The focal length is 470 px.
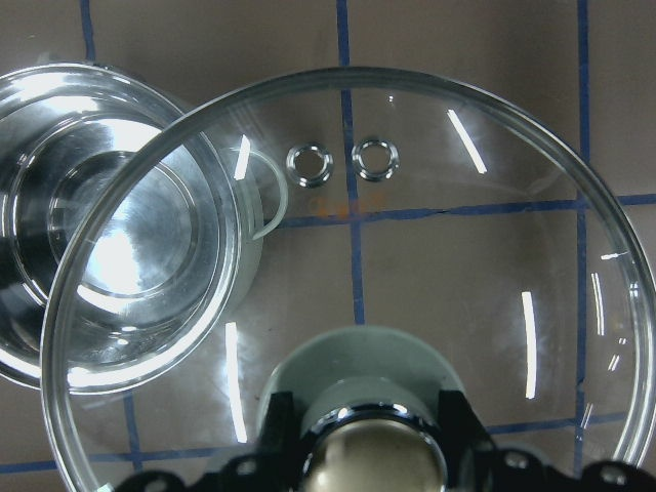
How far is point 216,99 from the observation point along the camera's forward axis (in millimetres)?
189

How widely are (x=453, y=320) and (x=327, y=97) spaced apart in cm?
25.8

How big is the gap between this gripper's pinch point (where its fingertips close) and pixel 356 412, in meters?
0.034

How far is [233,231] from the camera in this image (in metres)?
0.351

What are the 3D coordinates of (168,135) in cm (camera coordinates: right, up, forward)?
(-6.7, 4.3, 19.1)

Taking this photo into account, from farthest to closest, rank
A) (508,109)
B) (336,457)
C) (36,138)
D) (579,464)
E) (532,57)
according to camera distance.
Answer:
(579,464) > (532,57) > (36,138) > (508,109) > (336,457)

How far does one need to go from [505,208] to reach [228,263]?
0.288 m

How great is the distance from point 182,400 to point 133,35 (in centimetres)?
36.4

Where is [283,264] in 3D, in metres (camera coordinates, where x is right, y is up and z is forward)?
(-0.051, -0.022, 0.478)

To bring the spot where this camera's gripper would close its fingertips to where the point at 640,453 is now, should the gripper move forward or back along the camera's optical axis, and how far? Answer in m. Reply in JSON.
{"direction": "forward", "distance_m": 0.033}

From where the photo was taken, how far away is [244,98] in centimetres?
18.9

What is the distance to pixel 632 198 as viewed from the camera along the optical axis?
485mm

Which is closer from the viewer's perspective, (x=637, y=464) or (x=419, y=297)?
(x=637, y=464)

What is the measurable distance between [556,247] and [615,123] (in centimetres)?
13.7

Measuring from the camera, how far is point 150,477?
103mm

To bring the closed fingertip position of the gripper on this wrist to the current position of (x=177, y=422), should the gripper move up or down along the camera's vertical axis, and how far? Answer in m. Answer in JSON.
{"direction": "down", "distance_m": 0.128}

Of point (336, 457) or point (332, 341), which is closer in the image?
point (336, 457)

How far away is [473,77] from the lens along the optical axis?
46.4 centimetres

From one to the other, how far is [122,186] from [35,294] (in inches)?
12.22

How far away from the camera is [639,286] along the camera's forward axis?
0.193 meters

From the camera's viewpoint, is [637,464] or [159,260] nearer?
[637,464]

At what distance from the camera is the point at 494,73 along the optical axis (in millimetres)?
465

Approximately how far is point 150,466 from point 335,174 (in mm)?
360

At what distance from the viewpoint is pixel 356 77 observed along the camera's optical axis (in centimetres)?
18.9

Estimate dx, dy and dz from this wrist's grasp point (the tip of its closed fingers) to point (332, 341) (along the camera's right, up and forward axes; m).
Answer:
(-0.011, 0.027, 0.000)

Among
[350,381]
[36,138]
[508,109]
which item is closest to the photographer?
[350,381]

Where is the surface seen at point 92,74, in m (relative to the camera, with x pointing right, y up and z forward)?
(-0.174, 0.122, 0.340)
